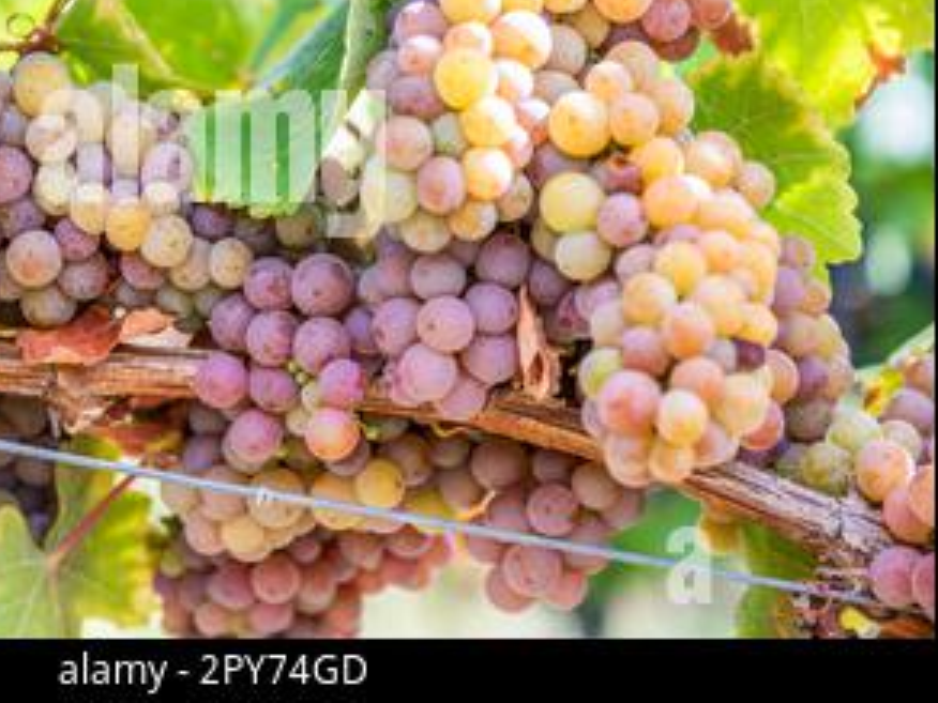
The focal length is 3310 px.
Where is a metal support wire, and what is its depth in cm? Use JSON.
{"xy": [197, 483], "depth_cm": 89.9}
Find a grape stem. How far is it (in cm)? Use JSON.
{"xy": [499, 418], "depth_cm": 89.9}
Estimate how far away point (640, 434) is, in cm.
81.4
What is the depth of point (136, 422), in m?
0.969
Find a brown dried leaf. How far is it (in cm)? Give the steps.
Location: (88, 335)
Edge pixels: (20, 354), (168, 316)
Span in the image = √((168 - 20)² + (354 - 316)²) = 153 px
Actual span ≈ 4.2 cm
Distance = focal length · actual span / span in the image = 3310 · 4.2 / 153 = 90.9 cm
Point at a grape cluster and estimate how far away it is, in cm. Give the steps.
Location: (663, 274)
Edge pixels: (618, 46), (705, 467)
Span in the image = √((705 - 618)² + (467 - 46)²) = 430 px
Actual span ≈ 10.8 cm
Distance = focal length · actual span / span in the image = 3310 · 10.8 / 430 = 83.1 cm
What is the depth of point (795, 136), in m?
0.958
